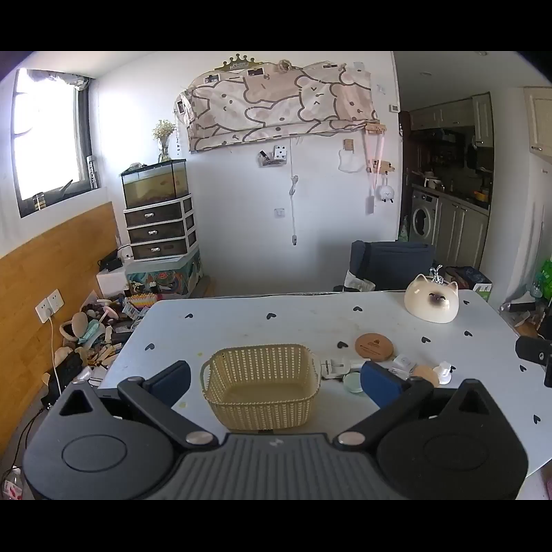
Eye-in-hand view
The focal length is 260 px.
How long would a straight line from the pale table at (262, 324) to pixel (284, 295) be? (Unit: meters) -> ~0.163 metres
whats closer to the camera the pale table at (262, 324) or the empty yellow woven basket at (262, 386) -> The empty yellow woven basket is closest.
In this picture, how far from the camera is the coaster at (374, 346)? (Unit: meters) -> Estimated at 0.584 metres.
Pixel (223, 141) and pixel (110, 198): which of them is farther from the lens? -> Pixel (110, 198), by depth.
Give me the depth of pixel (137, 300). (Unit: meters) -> Roughly 1.141 metres.
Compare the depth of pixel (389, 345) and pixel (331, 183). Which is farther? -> pixel (331, 183)
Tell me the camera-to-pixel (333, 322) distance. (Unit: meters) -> Somewhere near 0.685 metres.
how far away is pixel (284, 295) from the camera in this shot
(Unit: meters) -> 0.827 metres or so.
